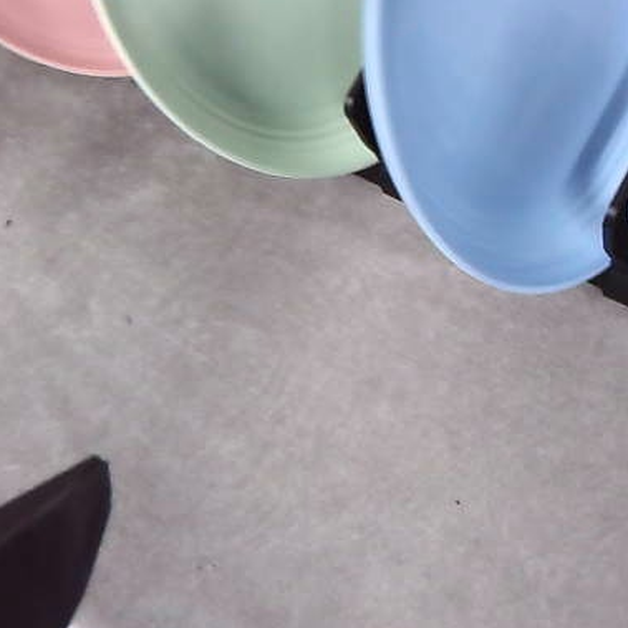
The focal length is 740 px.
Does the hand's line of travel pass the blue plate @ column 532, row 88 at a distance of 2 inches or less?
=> No.
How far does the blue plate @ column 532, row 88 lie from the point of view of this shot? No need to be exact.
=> 12 inches.
